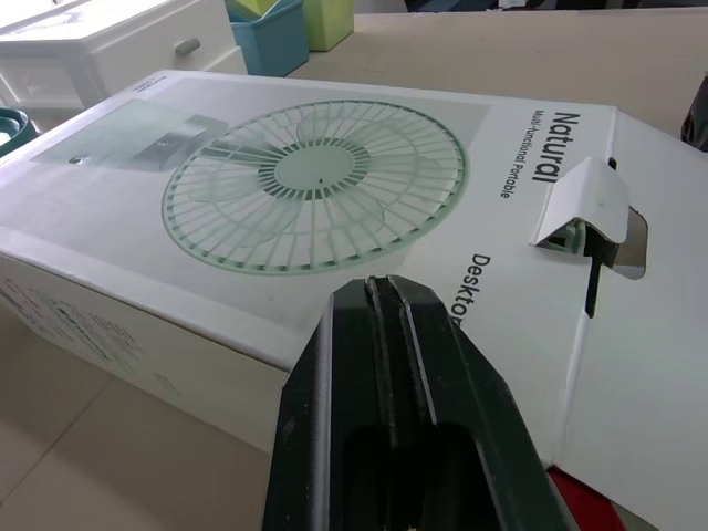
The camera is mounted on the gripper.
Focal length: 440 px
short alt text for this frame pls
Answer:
Gripper over a white printed carton
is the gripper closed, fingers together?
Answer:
Yes, looks closed
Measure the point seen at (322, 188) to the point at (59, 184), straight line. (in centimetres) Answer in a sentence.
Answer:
The distance from the point seen at (322, 188) to the point at (59, 184) is 10.6 cm.
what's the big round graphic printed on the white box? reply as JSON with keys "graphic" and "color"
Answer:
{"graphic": "fan with a round grille", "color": "pale green"}
